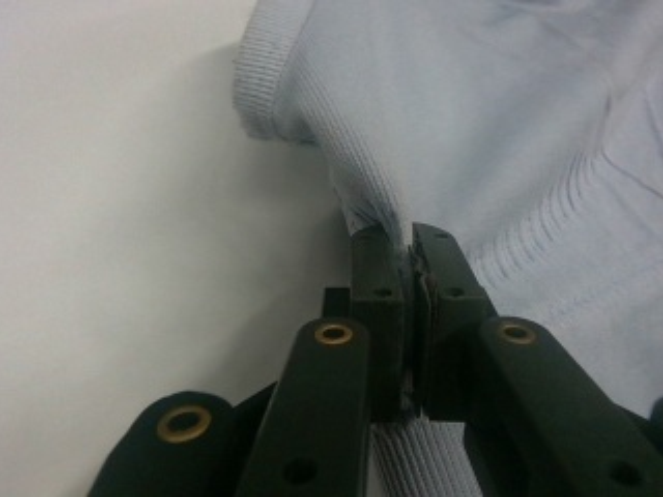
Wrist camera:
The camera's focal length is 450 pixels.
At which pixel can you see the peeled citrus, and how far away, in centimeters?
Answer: not visible
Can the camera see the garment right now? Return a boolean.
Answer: true
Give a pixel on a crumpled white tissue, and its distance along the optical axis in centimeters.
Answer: not in the image
